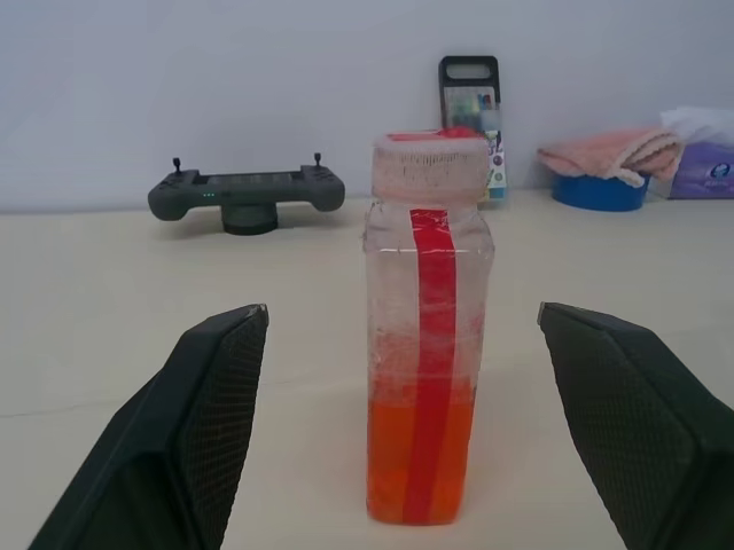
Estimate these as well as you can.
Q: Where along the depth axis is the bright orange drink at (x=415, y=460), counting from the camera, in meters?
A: About 0.176 meters
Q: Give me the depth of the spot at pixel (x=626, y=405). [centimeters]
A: About 7.0 centimeters
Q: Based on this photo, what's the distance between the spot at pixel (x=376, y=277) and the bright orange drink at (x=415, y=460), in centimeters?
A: About 7.9 centimeters
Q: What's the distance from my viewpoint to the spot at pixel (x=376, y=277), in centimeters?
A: About 14.7 centimeters
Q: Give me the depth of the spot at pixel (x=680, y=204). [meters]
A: About 0.627 meters
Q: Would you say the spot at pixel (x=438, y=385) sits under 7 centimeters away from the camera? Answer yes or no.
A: No
